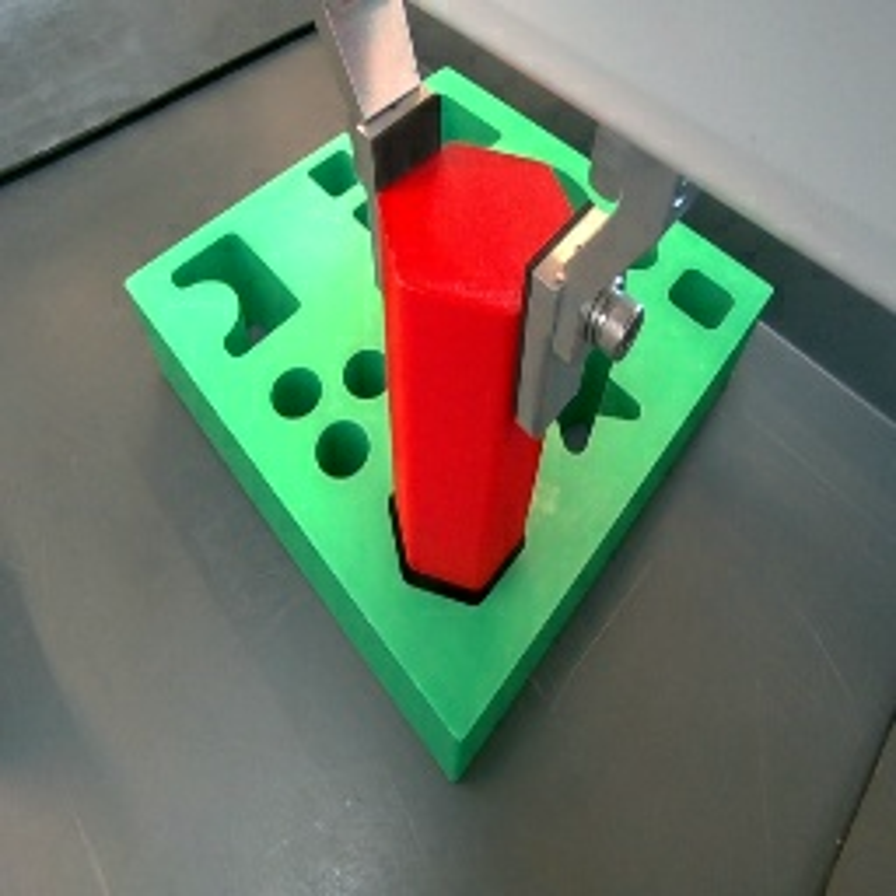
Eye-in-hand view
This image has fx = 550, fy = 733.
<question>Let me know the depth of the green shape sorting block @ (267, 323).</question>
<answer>30.9 centimeters</answer>
